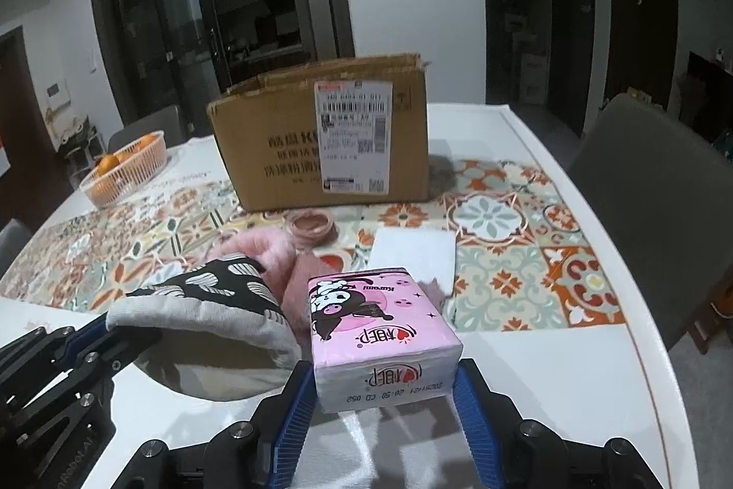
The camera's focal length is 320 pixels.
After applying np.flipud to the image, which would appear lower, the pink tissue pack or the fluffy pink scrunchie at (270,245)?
the fluffy pink scrunchie
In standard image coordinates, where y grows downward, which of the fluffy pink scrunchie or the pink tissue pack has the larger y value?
the pink tissue pack
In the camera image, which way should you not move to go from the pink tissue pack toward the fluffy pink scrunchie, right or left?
right
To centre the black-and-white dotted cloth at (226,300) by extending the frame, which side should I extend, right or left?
left
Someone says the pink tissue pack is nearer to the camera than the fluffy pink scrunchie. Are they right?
yes
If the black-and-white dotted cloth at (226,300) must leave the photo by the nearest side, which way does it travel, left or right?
left
